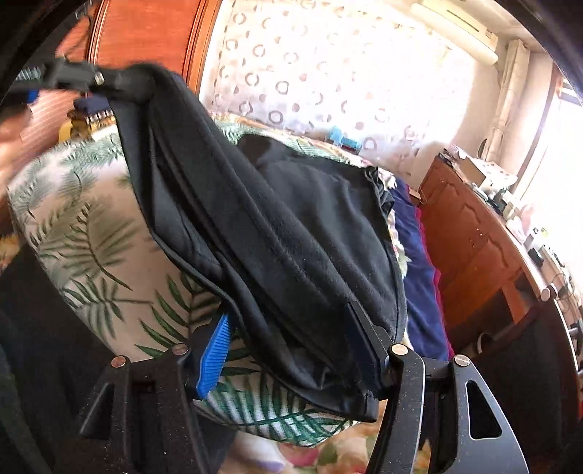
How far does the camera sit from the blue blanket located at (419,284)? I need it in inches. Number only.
24.4
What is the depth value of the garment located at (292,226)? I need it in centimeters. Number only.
10.9
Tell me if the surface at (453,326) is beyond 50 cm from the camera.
yep
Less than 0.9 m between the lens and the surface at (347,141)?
nope
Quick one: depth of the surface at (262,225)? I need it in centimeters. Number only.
10.3
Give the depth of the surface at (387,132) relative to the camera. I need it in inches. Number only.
69.2
